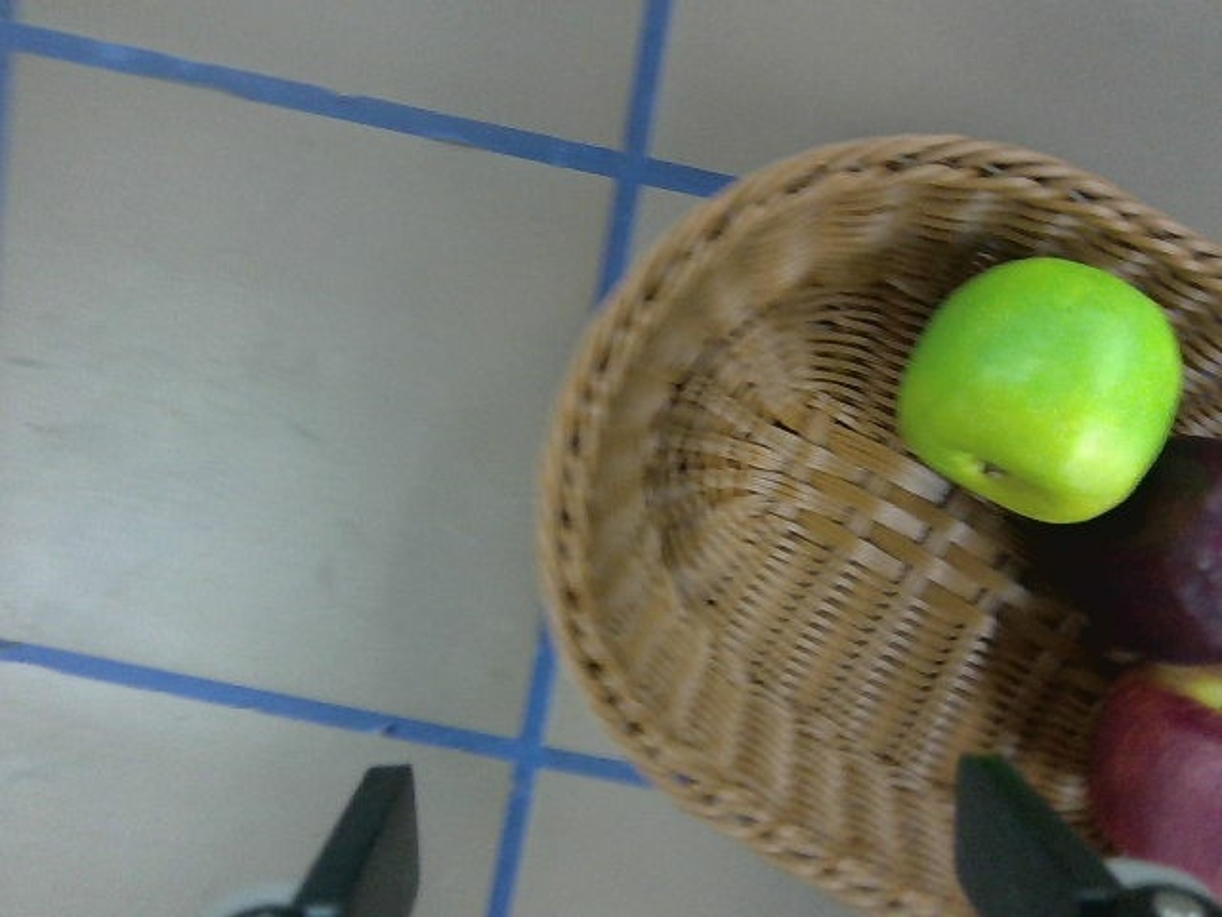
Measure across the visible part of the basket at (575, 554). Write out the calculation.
Actual size ≈ 23.6 cm
Edge pixels: (742, 840), (986, 144)
Size in the image = sqrt((986 - 742)^2 + (840 - 144)^2) = 738 px
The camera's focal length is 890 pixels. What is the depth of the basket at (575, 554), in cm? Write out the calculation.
Distance from the camera = focal length * actual size / size in the image = 890 * 23.6 / 738 = 28.5 cm
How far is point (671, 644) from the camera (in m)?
0.330
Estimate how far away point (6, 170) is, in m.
0.329
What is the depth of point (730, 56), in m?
0.323
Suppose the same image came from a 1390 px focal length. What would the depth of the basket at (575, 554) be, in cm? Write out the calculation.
Distance from the camera = focal length * actual size / size in the image = 1390 * 23.6 / 738 = 44.4 cm
